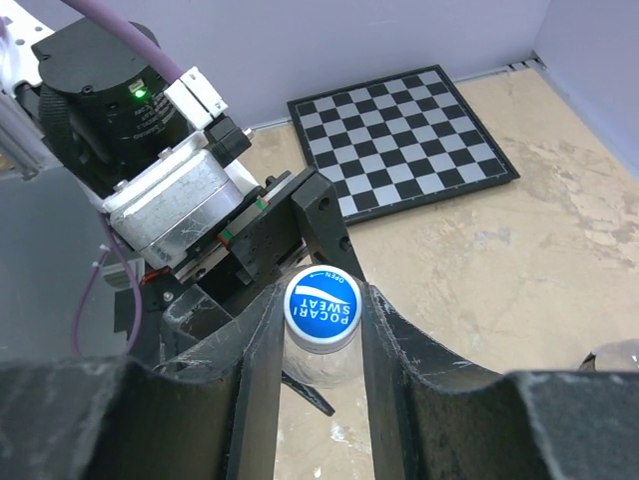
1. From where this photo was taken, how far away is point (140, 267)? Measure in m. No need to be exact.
Roughly 0.60 m.
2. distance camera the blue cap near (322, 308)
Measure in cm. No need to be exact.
Roughly 14 cm.
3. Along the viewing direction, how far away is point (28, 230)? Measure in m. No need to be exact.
Roughly 0.66 m.
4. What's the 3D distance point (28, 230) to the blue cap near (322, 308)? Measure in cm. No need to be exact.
Roughly 72 cm.
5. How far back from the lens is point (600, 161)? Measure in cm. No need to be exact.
Roughly 65 cm.
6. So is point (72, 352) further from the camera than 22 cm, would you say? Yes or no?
Yes.
